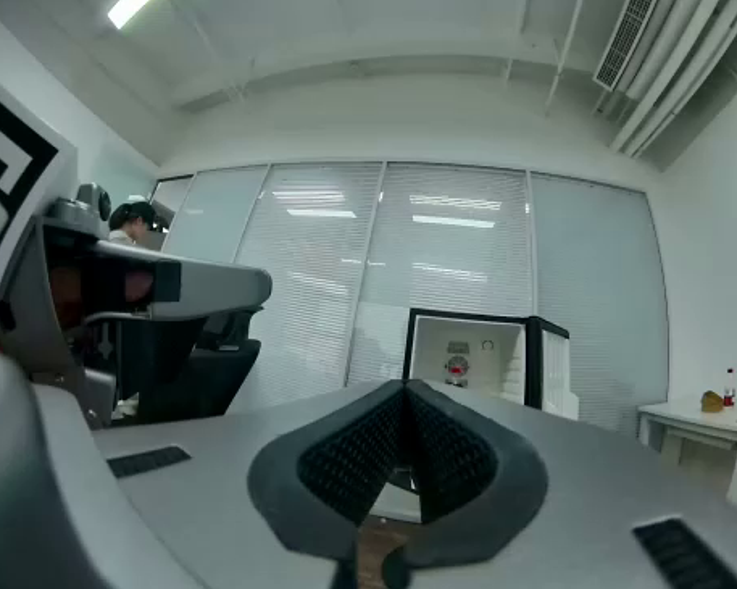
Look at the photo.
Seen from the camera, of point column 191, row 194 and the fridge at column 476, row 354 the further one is point column 191, row 194.
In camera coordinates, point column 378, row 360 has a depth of 146cm.
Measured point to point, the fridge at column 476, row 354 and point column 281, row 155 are 223cm apart.
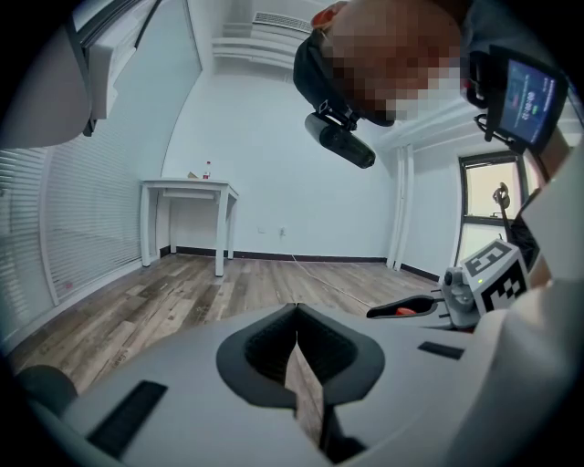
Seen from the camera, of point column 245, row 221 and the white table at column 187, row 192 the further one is point column 245, row 221.
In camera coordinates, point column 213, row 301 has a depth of 69cm.
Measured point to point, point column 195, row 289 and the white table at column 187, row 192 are 75cm apart.
